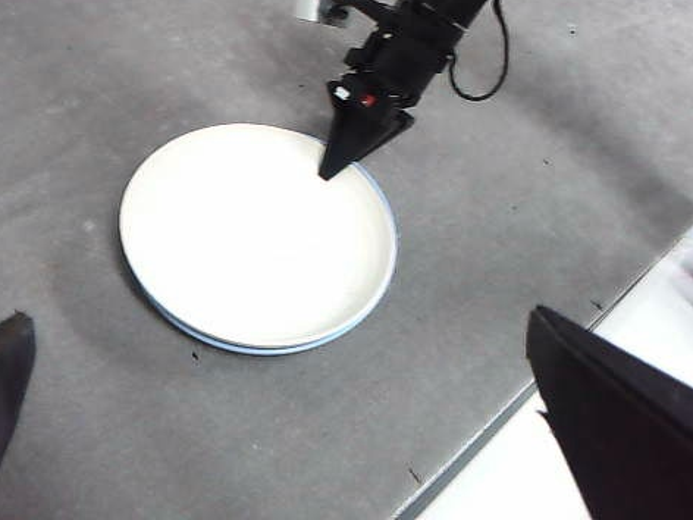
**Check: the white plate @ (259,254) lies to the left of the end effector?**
Yes

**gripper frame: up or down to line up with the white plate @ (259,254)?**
Down

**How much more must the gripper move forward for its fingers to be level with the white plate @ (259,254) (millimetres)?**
341 mm

